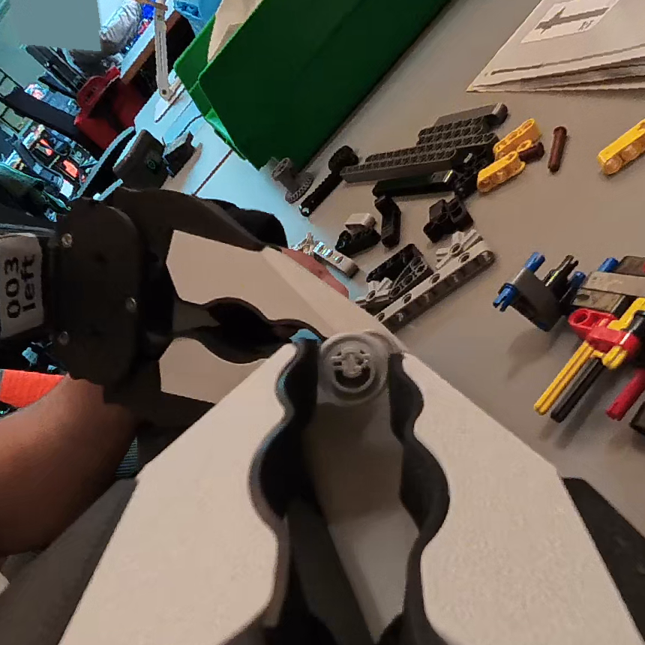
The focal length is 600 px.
From the viewpoint of this photo, the surface at (454, 598) is 6.9 cm away.
Looking at the surface at (226, 562) and the surface at (436, 422), what sits nearer the lens is the surface at (226, 562).
Measured from the camera, the surface at (76, 394) is 41.1 cm away.
The picture puts the surface at (301, 473) at a depth of 26.8 cm.
Looking at the surface at (378, 165) and the surface at (551, 488), the camera sits closer to the surface at (551, 488).
In the real scene, the surface at (551, 488) and the surface at (76, 394) are separated by 38.0 cm, point to point.
